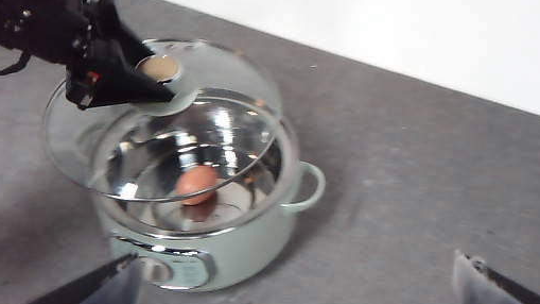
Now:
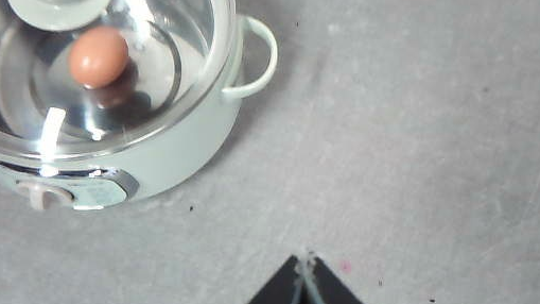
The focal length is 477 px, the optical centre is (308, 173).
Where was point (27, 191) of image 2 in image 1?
[143, 265]
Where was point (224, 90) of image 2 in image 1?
[283, 205]
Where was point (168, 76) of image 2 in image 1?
[245, 204]
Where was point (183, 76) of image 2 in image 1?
[255, 204]
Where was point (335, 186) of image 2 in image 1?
[364, 296]
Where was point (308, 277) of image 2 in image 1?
on the gripper
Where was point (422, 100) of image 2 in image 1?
[437, 236]
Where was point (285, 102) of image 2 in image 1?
[328, 231]
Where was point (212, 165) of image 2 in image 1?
[269, 273]
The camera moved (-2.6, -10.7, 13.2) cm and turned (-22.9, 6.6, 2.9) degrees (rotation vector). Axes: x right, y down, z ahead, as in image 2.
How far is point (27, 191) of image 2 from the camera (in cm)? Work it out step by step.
Same point in image 1: (143, 265)
Lens distortion: small
With the camera's turn undone = (143, 265) rotated by (22.9, -6.6, -2.9) degrees = (78, 82)
Shift in y = 82 - 191 = -109 px
Pixels from centre = 82 - 173 = -91 px
Depth = (focal length * move down - pixels from centre * move ahead) / shift = (477 * (-10.7) - (-91) * 13.2) / (-109) = (-5103.9 - (-1201.2)) / (-109) = -3902.7 / (-109) = 35.8 cm
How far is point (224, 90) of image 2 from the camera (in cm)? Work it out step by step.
Same point in image 1: (283, 205)
Lens distortion: small
With the camera's turn undone = (283, 205) rotated by (22.9, -6.6, -2.9) degrees = (220, 10)
Shift in y = 10 - 90 = -80 px
Pixels from centre = 10 - 173 = -163 px
Depth = (focal length * move down - pixels from centre * move ahead) / shift = (477 * (-10.7) - (-163) * 13.2) / (-80) = (-5103.9 - (-2151.6)) / (-80) = -2952.3 / (-80) = 36.9 cm
